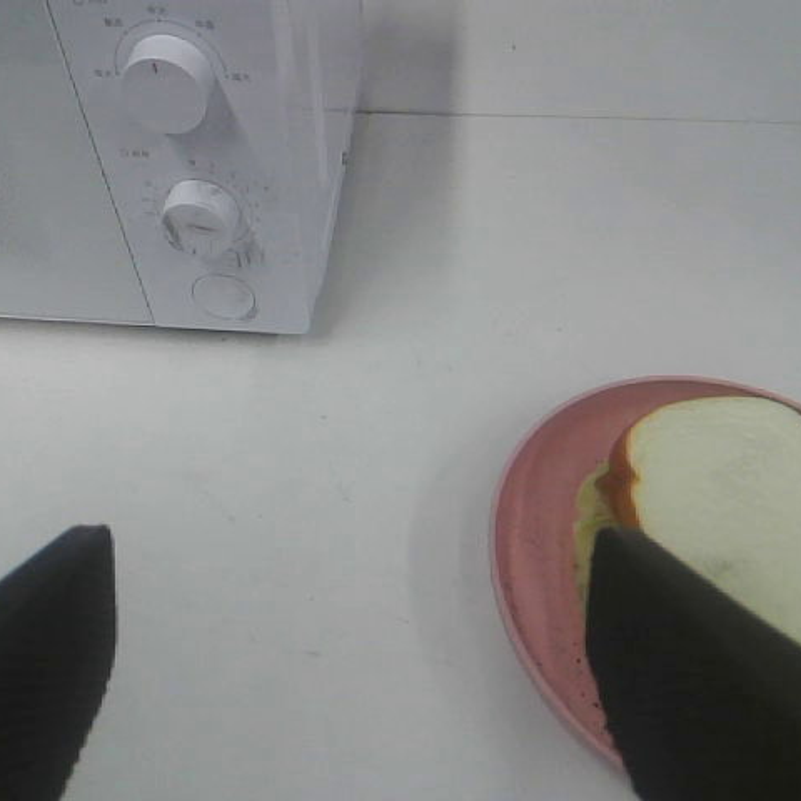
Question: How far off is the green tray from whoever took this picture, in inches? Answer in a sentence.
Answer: I don't see a green tray.

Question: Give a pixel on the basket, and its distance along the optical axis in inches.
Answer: I'd need a view that shows the basket, and this one doesn't.

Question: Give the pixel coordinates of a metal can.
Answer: I can't tell, because I don't see any metal can.

